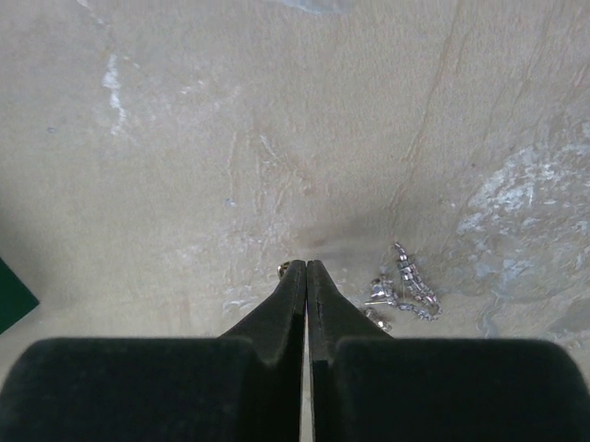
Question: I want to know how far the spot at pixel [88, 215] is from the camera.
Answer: Close to 0.181 meters.

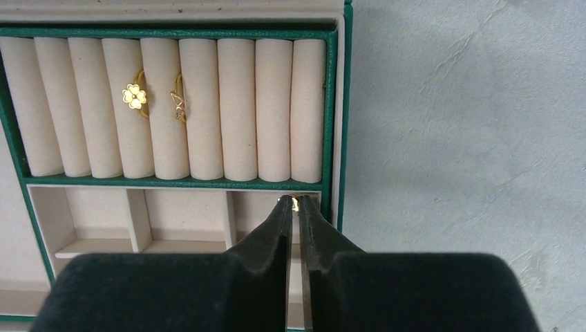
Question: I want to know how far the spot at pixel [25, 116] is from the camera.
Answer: Close to 0.136 meters.

